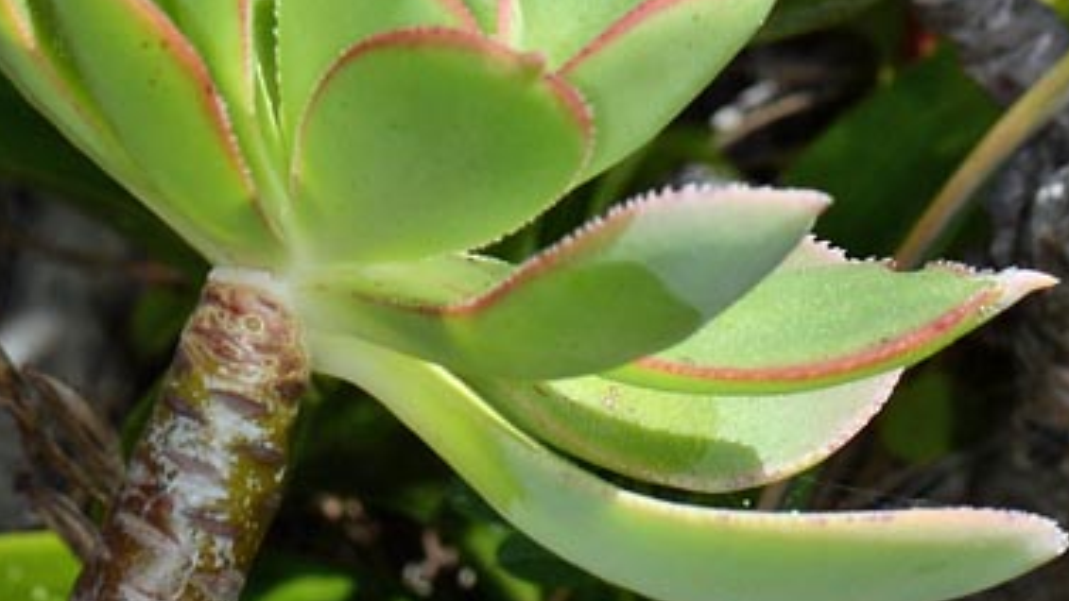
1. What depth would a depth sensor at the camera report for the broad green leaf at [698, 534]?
232 mm
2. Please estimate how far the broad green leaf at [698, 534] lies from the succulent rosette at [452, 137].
36 mm
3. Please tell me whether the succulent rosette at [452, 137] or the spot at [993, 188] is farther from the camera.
the spot at [993, 188]
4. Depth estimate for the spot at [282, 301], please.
250 mm
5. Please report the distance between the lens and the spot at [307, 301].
249 mm
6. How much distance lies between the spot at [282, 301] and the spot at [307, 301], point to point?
2 mm
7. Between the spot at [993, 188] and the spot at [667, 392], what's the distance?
80 mm
